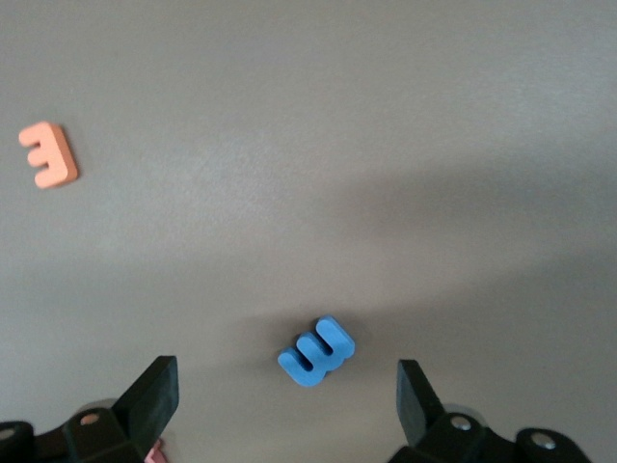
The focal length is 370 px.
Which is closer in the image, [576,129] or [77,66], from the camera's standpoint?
[576,129]

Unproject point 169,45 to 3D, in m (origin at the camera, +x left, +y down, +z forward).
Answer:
(0.073, -0.097, 0.190)

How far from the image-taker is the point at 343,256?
19.2 centimetres

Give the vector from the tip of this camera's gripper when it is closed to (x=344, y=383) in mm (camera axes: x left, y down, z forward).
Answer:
(-28, 17, 36)

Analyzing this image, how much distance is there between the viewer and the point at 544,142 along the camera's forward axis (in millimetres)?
174

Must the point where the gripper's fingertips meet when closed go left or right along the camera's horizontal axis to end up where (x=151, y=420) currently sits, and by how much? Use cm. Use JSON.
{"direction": "left", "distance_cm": 4.5}

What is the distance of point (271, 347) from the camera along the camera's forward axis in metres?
0.203

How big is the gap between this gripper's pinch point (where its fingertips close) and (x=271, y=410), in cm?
5.7

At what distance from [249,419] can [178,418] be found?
4.2 cm

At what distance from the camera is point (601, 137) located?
0.560 feet

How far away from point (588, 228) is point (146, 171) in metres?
0.224

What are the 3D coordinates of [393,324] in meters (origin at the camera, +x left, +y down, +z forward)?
(-0.043, 0.046, 0.193)

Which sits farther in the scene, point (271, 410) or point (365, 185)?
point (271, 410)

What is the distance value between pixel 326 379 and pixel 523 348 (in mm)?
102

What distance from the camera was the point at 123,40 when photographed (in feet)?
0.630

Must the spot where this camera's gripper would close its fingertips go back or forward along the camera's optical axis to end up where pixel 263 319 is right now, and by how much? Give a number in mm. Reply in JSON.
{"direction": "forward", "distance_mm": 37}

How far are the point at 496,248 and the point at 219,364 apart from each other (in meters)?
0.159

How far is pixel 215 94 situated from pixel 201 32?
0.102 ft

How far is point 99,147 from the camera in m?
0.201

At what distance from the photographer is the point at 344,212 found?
0.620ft

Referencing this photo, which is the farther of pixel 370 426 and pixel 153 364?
pixel 370 426

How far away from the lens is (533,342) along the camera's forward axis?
186 millimetres

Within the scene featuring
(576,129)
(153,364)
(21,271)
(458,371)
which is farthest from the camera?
(21,271)

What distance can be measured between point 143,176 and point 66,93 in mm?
61

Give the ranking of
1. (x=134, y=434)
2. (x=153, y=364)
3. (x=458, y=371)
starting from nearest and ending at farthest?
(x=134, y=434) < (x=153, y=364) < (x=458, y=371)

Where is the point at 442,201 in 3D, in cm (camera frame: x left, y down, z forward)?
(-6.4, -1.7, 18.3)

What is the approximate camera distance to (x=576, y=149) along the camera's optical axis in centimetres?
17.2
